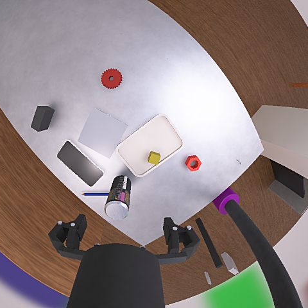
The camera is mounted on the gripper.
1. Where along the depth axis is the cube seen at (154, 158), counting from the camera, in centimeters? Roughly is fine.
Close to 37 centimeters.
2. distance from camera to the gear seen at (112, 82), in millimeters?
Its depth is about 318 millimeters.
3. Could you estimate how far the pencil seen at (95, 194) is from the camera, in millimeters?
Roughly 404 millimeters from the viewpoint.
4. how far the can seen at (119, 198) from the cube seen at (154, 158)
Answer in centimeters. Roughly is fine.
It's about 14 centimeters.
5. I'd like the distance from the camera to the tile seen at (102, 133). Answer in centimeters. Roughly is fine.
It's roughly 36 centimeters from the lens.
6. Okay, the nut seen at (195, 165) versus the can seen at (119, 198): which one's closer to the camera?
The can is in front.
